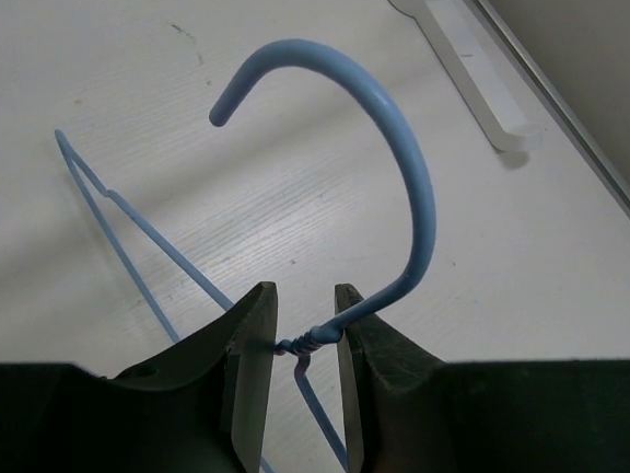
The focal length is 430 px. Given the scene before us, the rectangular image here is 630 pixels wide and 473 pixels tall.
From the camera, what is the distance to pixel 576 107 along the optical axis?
42.5cm

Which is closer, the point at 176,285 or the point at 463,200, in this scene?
the point at 176,285

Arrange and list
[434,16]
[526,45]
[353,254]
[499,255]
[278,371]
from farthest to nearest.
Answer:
[526,45], [434,16], [499,255], [353,254], [278,371]

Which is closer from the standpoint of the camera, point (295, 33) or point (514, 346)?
point (514, 346)

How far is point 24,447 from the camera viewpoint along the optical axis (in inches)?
1.18

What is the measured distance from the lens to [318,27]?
1.180 ft

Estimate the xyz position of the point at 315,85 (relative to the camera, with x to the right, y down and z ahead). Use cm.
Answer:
(0.0, -12.0, 34.2)

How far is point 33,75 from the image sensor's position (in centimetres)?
29.7

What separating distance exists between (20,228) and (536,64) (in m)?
0.464

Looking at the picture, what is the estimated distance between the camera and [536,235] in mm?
345

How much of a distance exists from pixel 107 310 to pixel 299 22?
26.8cm

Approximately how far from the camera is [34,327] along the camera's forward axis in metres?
0.252

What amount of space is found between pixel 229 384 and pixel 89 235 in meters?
0.237

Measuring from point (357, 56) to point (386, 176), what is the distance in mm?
110

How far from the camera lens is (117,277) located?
0.270 m

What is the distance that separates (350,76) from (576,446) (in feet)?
0.196

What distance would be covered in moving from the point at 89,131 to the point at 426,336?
273 millimetres

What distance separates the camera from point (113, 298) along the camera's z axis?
266 mm

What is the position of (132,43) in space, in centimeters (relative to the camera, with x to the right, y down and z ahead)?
(-13.6, -14.4, 32.0)

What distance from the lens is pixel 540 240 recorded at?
13.57 inches

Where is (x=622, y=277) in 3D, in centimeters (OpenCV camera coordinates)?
(25.8, 3.4, 35.2)

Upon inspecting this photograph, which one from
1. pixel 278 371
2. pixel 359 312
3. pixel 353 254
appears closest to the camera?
pixel 359 312

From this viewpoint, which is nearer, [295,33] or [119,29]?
[119,29]
